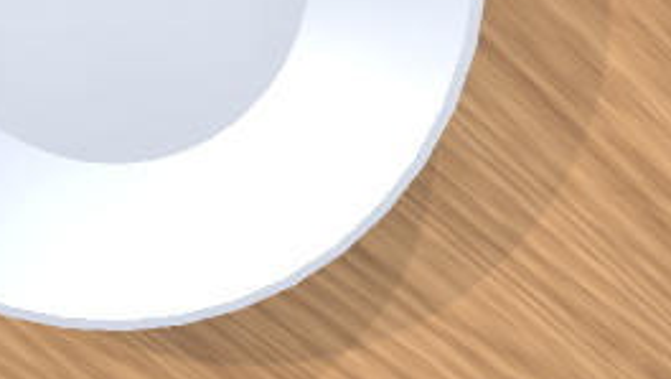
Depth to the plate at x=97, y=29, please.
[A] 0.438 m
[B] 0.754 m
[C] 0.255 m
[C] 0.255 m

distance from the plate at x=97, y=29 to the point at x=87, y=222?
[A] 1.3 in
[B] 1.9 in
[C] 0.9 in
[B] 1.9 in

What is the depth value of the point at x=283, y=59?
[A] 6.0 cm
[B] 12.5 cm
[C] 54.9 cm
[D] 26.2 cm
[D] 26.2 cm

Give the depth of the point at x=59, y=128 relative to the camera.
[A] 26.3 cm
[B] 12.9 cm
[A] 26.3 cm

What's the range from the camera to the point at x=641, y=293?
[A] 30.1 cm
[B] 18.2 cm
[A] 30.1 cm

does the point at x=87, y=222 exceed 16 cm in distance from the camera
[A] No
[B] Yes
[B] Yes

